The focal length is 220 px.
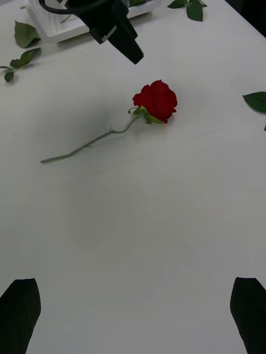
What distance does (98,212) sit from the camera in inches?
15.54

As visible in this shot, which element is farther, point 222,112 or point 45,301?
point 222,112

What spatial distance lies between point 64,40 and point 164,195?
585mm

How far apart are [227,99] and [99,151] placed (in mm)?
292

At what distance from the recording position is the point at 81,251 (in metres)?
0.368

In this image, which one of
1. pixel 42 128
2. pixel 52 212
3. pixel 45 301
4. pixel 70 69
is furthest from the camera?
pixel 70 69

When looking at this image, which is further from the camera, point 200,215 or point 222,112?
point 222,112

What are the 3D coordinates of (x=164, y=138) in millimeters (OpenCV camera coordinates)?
(70, -81, 441)

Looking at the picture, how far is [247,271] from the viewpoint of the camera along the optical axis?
0.315m

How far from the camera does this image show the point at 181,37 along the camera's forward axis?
57.3 centimetres

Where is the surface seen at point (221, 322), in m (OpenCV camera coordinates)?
(0.124, 0.198, 0.294)

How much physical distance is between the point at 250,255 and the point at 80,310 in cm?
27.1

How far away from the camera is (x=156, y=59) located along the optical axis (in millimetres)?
551

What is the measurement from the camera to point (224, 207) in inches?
14.18

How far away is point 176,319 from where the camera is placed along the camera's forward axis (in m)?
0.304

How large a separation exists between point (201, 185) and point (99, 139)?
23.0 centimetres

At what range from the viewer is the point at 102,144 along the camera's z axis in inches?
18.13

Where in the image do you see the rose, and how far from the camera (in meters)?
(157,101), 0.412 meters
